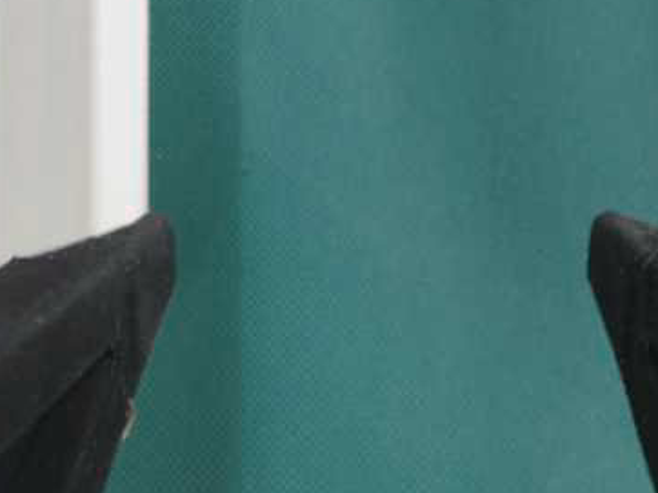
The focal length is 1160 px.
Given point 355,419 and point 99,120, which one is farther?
point 355,419

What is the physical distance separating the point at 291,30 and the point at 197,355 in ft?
0.234

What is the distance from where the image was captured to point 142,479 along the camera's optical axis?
0.240m

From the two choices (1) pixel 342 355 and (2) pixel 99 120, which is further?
(1) pixel 342 355

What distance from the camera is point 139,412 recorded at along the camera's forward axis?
0.240 m

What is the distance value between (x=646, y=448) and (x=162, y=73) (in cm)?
14.0

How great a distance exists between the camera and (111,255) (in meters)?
0.141

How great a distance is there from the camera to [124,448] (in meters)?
0.240

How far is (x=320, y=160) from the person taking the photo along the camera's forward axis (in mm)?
243

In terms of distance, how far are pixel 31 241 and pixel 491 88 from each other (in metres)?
0.101

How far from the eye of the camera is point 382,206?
0.242 metres

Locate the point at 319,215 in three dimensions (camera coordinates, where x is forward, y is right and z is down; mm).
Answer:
(242, -2, -6)

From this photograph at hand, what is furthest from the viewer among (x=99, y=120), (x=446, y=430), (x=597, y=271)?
(x=446, y=430)

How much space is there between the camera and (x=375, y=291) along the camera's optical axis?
241mm

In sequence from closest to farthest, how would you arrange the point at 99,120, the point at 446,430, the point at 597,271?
1. the point at 597,271
2. the point at 99,120
3. the point at 446,430

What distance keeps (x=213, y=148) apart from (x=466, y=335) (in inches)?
2.59

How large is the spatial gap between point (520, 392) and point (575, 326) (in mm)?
18

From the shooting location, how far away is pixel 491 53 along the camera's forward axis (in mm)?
243

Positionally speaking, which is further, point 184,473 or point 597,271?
point 184,473

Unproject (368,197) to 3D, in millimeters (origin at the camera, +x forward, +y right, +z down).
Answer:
(242, 8, -10)

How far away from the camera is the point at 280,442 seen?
239mm

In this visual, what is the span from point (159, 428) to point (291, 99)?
0.242 ft

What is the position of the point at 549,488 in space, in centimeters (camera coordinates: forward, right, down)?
(23.7, 4.5, 4.9)
